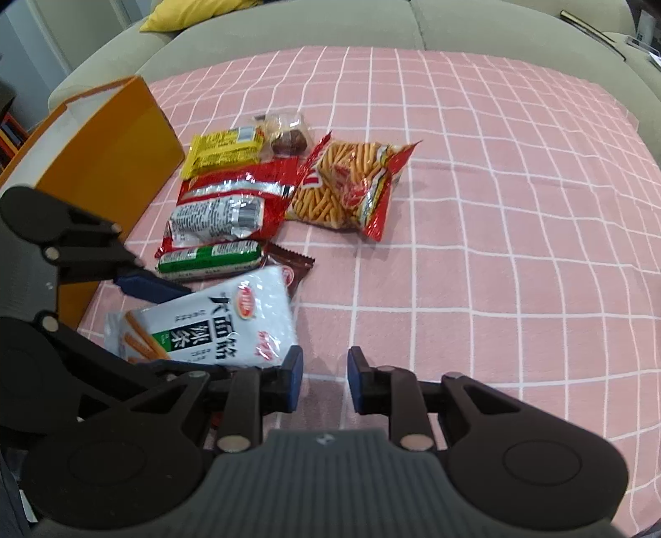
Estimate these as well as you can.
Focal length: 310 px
Find the distance between the green packet and the camera.
Answer:
0.205 m.
Point to an orange box, then give the depth in m.
Answer:
x=106, y=157, 0.204 m
Find a stick-crisp bag. Give the pixel, then the depth in m.
Answer:
x=347, y=186, 0.197 m
What's the camera's distance to the spot at x=392, y=153?
Answer:
0.195 m.
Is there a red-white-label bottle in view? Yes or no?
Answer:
No.
Identify the one closer to the camera: the spot at x=411, y=296 or the spot at x=210, y=327.
Answer:
The spot at x=210, y=327.
